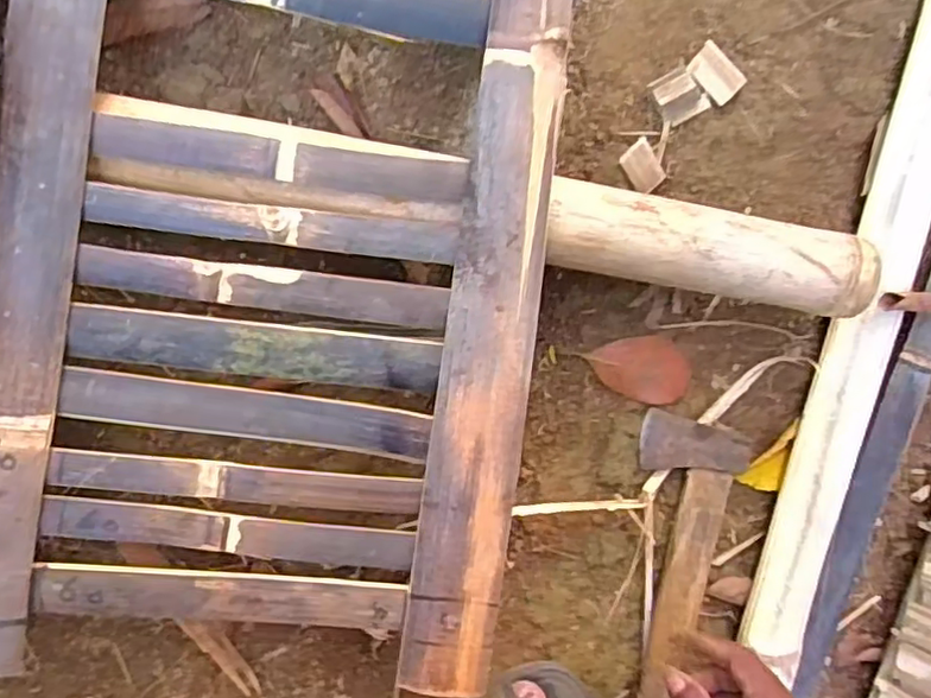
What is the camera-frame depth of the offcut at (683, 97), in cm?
52.4
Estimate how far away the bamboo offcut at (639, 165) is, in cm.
53.1
